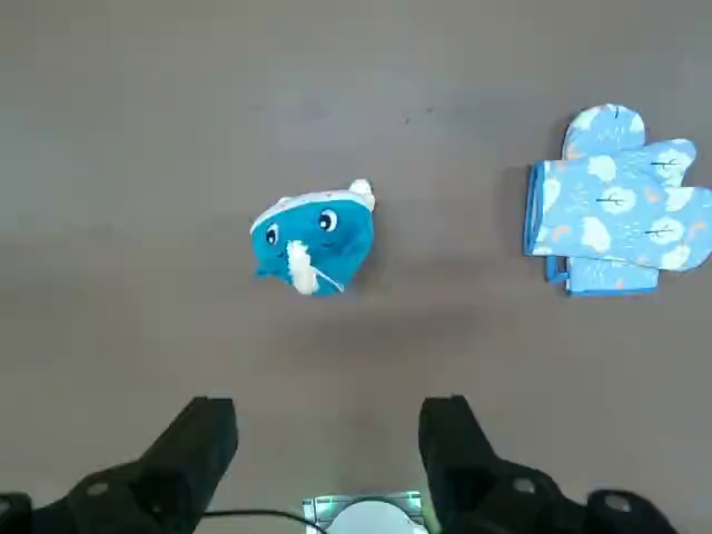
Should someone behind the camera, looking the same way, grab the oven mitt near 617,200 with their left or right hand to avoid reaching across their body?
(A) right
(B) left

(A) right

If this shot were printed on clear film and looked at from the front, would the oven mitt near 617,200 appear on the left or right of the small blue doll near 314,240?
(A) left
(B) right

(B) right

